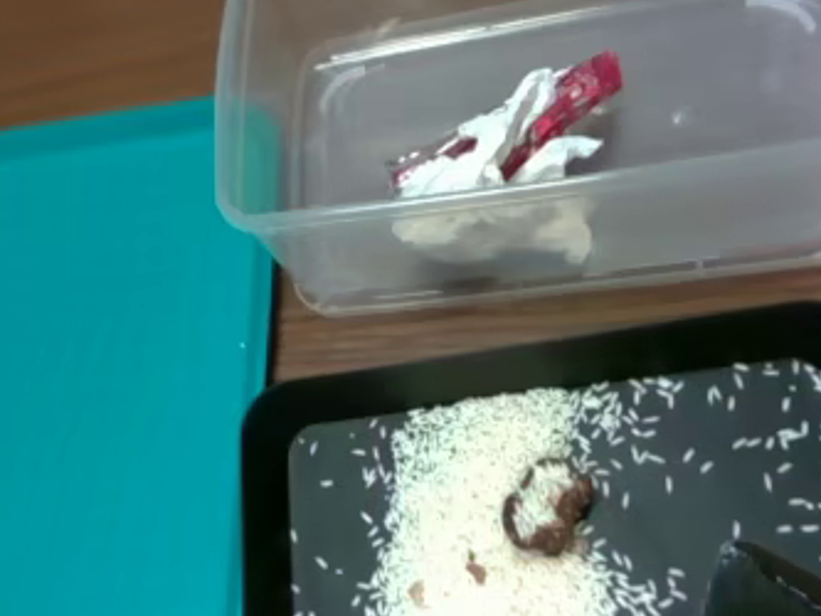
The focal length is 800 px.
<question>In gripper-forward terms, how far away is the black tray seen at (809,331) from the tips?</question>
<answer>23.4 cm</answer>
<question>Do I correct left or right to get aligned with the black tray seen at (809,331)?</question>
<answer>Right</answer>
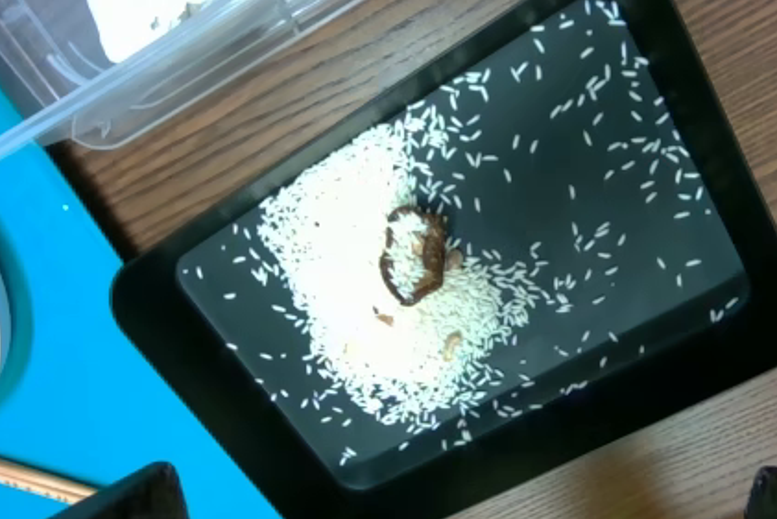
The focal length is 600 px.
<question>In gripper-forward terms, how far away is the black tray seen at (715,329) from the tips?</question>
<answer>18.9 cm</answer>
<question>Do I correct left or right to get aligned with the black tray seen at (715,329)?</question>
<answer>Right</answer>
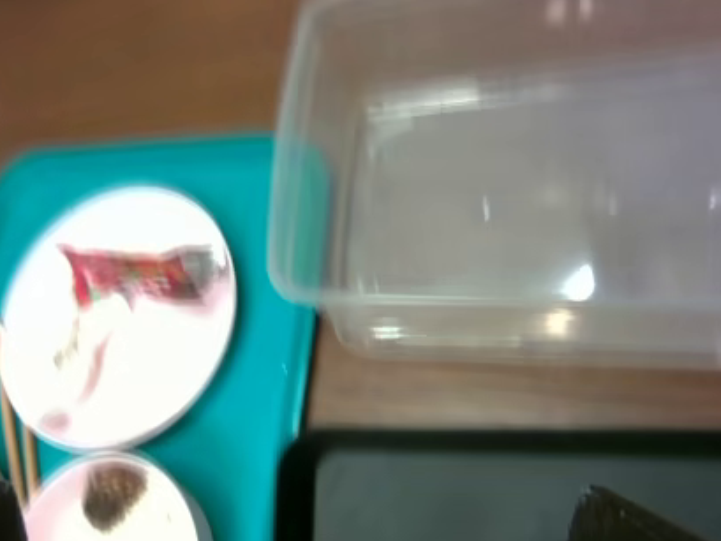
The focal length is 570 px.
<question>In gripper-forward terms, how far away is the black tray seen at (422,518) from the tips?</question>
<answer>15.9 cm</answer>
<question>Do I correct left or right to get aligned with the black tray seen at (422,518)?</question>
<answer>Right</answer>
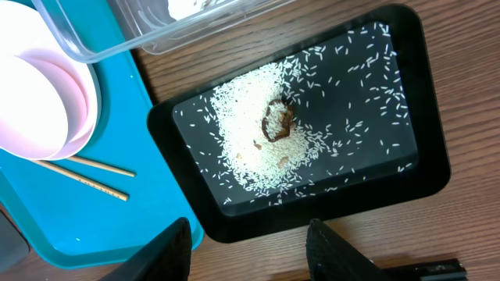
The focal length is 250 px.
<question>In gripper-forward terms, how far away is the black tray seen at (238,221) from the tips?</question>
<answer>18.8 cm</answer>
<question>Do I correct left or right to get aligned with the black tray seen at (238,221)?</question>
<answer>Left</answer>
